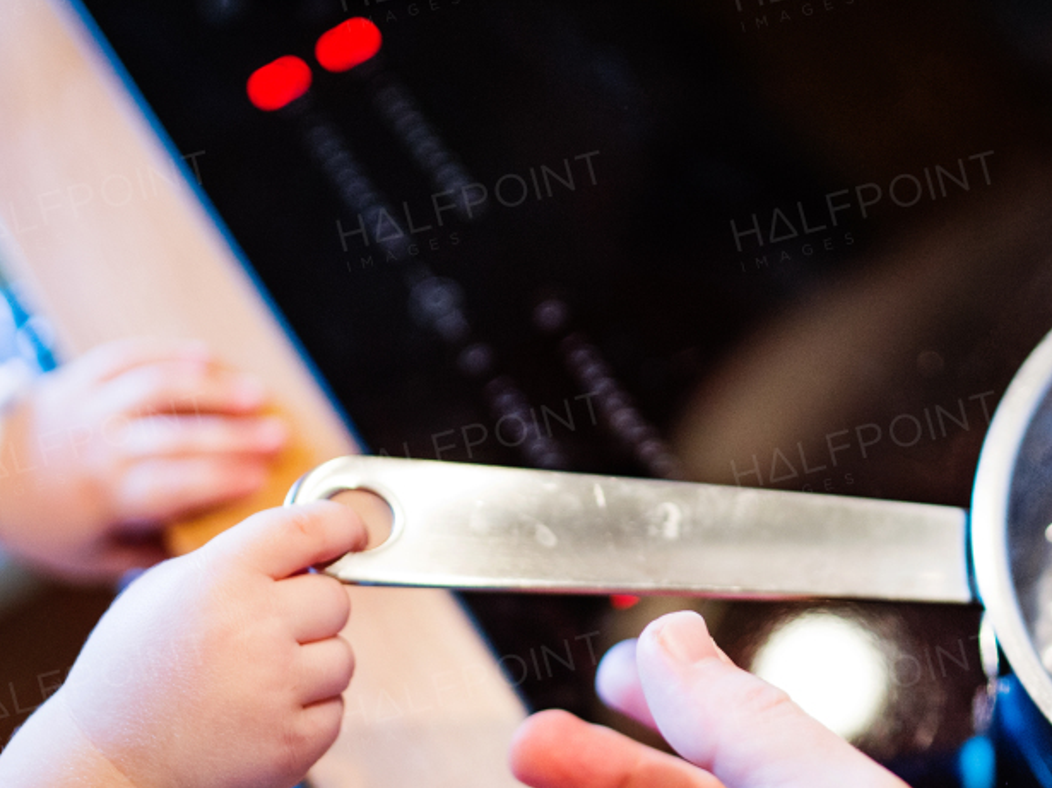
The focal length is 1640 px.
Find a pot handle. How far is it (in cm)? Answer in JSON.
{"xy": [635, 535], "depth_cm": 36.0}
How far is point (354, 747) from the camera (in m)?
0.39
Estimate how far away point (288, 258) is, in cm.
43.4
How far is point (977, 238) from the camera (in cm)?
42.8
